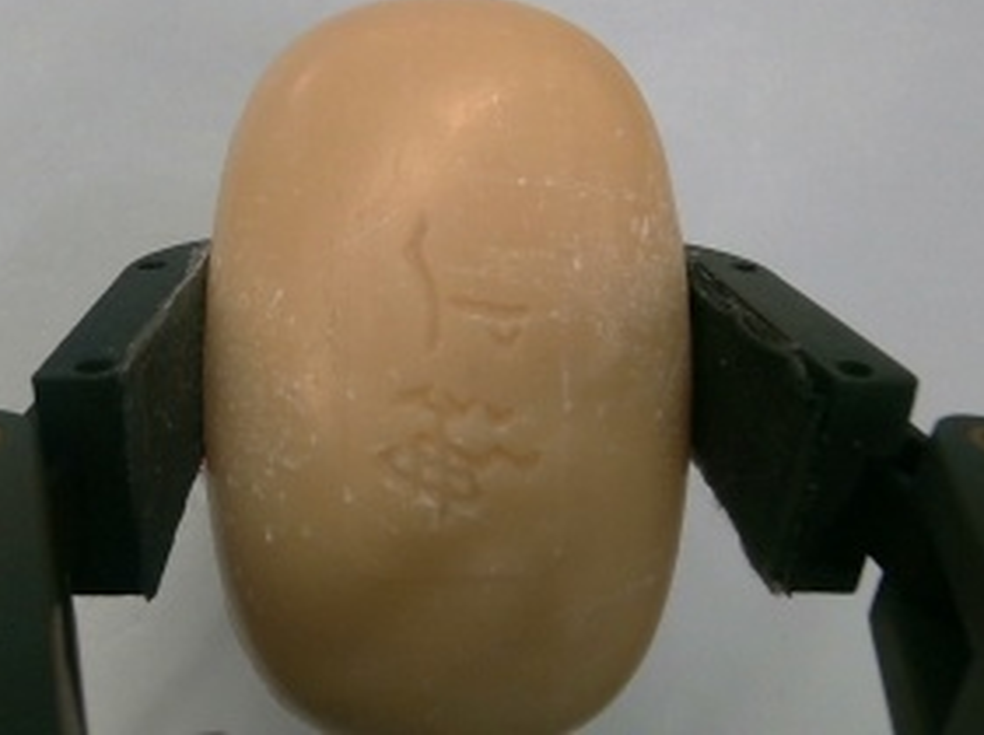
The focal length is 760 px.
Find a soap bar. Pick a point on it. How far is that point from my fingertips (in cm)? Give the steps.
Where the fingertips would meet: at (426, 282), depth ≈ 10.8 cm
Soap bar: at (449, 344), depth ≈ 7.5 cm
Ahead = object depth - fingertip depth = 7.5 - 10.8 = -3.3 cm
Right of the fingertips ≈ 0.1 cm
Down from the fingertips ≈ 0.8 cm
Total distance = √(ahead² + right² + down²) = √((-3.3)² + 0.1² + 0.8²) = 3.4 cm
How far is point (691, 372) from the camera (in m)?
0.094
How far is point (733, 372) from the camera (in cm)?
8.5
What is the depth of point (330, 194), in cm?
7.9
